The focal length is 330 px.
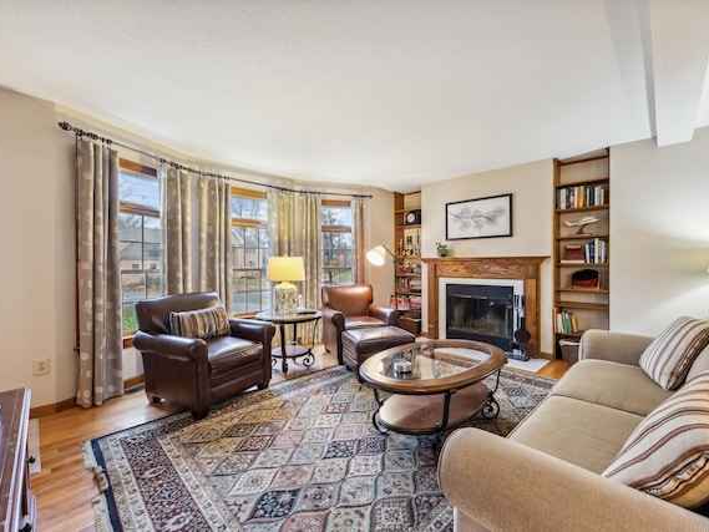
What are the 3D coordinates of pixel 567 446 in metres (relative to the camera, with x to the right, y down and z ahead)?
(0.82, 0.69, 1.22)

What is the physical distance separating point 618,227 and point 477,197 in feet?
5.33

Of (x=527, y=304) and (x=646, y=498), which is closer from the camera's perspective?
(x=646, y=498)

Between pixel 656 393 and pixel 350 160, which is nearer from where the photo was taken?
pixel 656 393

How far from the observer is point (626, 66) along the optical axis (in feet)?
6.41

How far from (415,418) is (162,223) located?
2996 millimetres

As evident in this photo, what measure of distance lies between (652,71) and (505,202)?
2185 mm

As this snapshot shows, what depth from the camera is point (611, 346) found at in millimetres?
2186

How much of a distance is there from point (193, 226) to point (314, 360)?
1994mm

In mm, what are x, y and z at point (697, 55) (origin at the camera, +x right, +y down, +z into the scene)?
(1814, -1112, 1654)

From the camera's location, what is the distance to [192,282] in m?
3.67

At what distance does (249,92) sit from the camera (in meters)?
2.39

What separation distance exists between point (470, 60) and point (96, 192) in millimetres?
2999

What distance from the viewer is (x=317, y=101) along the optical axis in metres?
2.49

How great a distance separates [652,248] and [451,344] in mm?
2352

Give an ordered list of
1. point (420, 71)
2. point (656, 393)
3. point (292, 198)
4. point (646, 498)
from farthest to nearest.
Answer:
point (292, 198) → point (420, 71) → point (656, 393) → point (646, 498)

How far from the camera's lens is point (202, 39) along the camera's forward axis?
184 centimetres

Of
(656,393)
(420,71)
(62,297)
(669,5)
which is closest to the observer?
(669,5)

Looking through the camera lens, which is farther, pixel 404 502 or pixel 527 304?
pixel 527 304

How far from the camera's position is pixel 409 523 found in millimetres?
1426

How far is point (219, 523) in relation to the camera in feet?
4.90

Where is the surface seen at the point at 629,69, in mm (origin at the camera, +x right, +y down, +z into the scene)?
(1728, -1232, 1981)

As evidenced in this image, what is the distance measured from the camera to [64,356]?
9.03 ft
